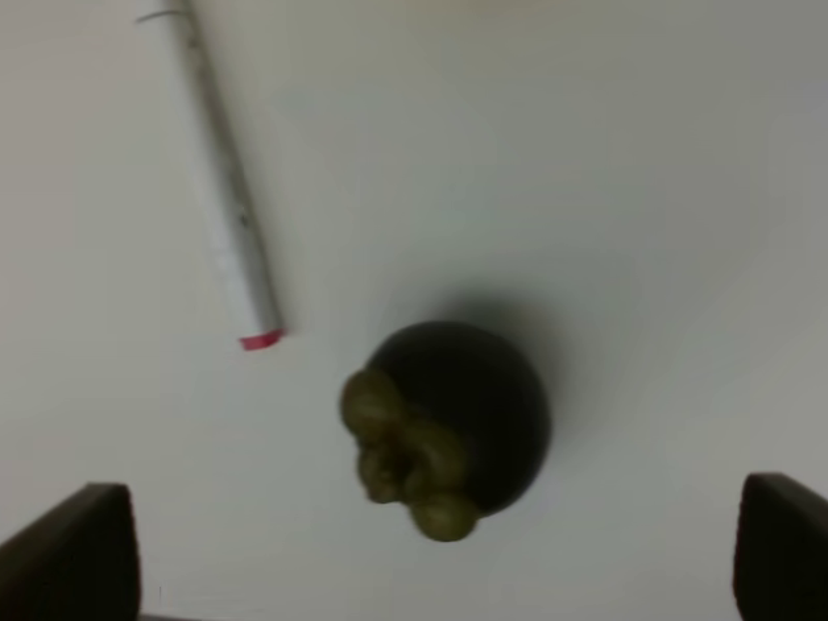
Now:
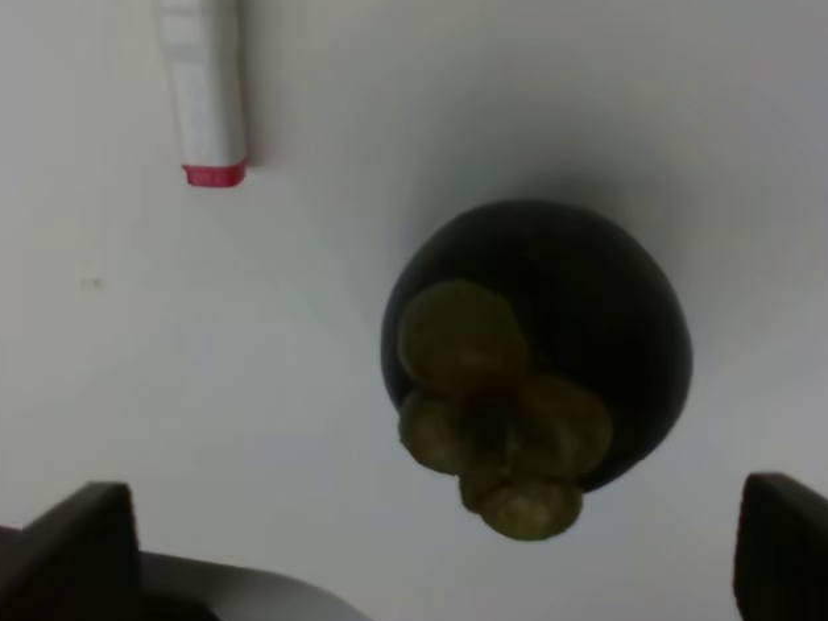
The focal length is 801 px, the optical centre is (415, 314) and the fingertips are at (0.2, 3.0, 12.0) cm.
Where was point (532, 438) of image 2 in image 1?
[422, 462]
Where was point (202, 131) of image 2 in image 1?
[244, 316]
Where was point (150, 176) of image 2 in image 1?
[226, 351]
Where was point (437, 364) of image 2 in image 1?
[354, 420]
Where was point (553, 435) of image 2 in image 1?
[425, 454]
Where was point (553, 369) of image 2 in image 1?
[430, 413]
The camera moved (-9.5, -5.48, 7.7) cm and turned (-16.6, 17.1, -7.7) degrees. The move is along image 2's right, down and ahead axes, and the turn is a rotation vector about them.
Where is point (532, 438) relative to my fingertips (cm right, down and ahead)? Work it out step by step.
Match in image 1: (422, 462)
Lens distortion: small
Corrected for the turn = (422, 462) rotated by (16.6, -17.1, 7.7) degrees = (172, 211)
Parallax in x = 172 - 532 = -360 px
Pixels from centre = 172 - 415 = -243 px
Depth = (focal length * move right - pixels from centre * move ahead) / parallax = (801 * (-9.5) - (-243) * 7.7) / (-360) = (-7609.5 - (-1871.1)) / (-360) = -5738.4 / (-360) = 15.9 cm
Right of the camera = (x - centre x) * depth / focal length = (532 - 415) * 15.9 / 801 = 2.3 cm
Down from the camera = (y - centre y) * depth / focal length = (438 - 314) * 15.9 / 801 = 2.5 cm
From the fingertips = (right, down, depth) - fingertips = (2.3, 2.5, 15.9) - (0.2, 3.0, 12.0) = (2.1, -0.5, 3.9) cm
Is that point where the fingertips would close? no
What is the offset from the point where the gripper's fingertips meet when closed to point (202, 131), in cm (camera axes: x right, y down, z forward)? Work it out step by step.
Match in image 1: (244, 316)
Lens distortion: small
Corrected for the turn = (244, 316) rotated by (16.6, -17.1, 7.7) degrees = (-30, 16)
Parallax in x = -30 - 202 = -232 px
Pixels from centre = -30 - 415 = -445 px
Depth = (focal length * move right - pixels from centre * move ahead) / parallax = (801 * (-9.5) - (-445) * 7.7) / (-232) = (-7609.5 - (-3426.5)) / (-232) = -4183 / (-232) = 18.0 cm
Right of the camera = (x - centre x) * depth / focal length = (202 - 415) * 18.0 / 801 = -4.8 cm
Down from the camera = (y - centre y) * depth / focal length = (131 - 314) * 18.0 / 801 = -4.1 cm
From the fingertips = (right, down, depth) - fingertips = (-4.8, -4.1, 18.0) - (0.2, 3.0, 12.0) = (-5.0, -7.1, 6.0) cm
Is that point where the fingertips would close? no
